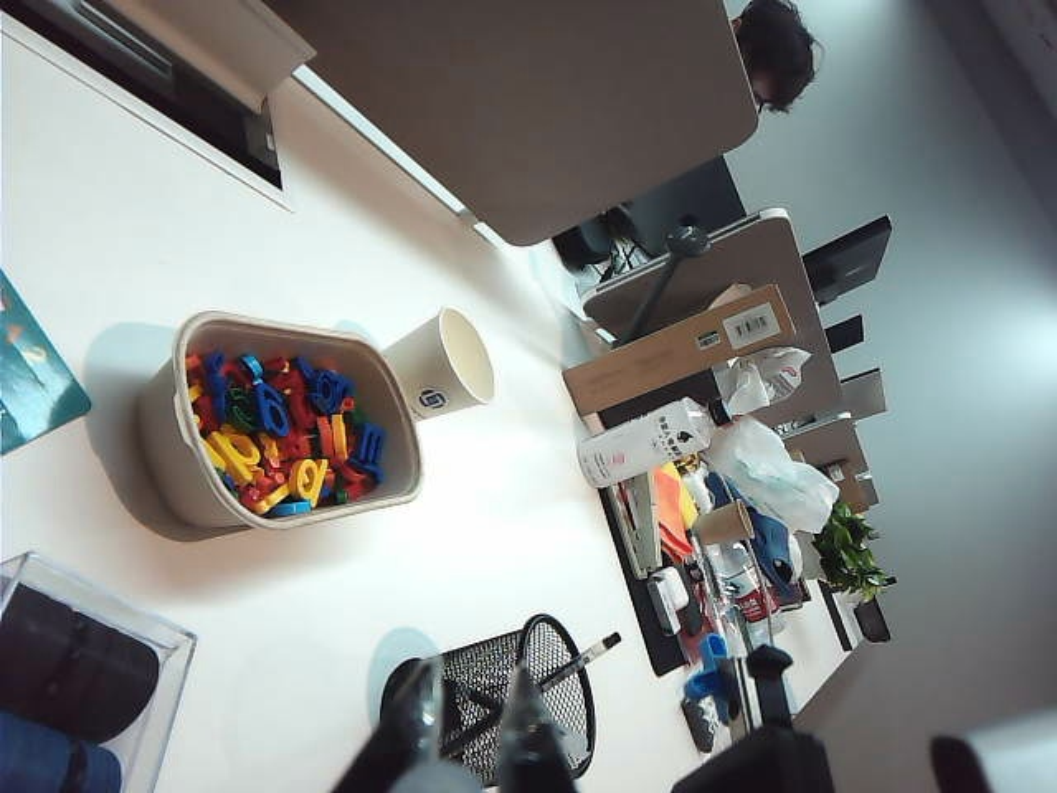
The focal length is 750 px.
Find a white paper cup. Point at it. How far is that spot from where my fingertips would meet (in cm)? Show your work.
Where the fingertips would meet: at (469, 699), depth ≈ 9.5 cm
White paper cup: at (441, 364), depth ≈ 50.2 cm
Forward = object depth - fingertip depth = 50.2 - 9.5 = 40.7 cm
Right of the fingertips ≈ -5.9 cm
Down from the fingertips ≈ -6.1 cm
Distance = √(forward² + right² + down²) = √(40.7² + (-5.9)² + (-6.1)²) = 41.6 cm
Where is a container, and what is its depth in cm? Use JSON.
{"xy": [192, 488], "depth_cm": 33.8}
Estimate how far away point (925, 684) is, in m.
4.053
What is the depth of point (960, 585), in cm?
392.6
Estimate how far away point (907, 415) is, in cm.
390.8
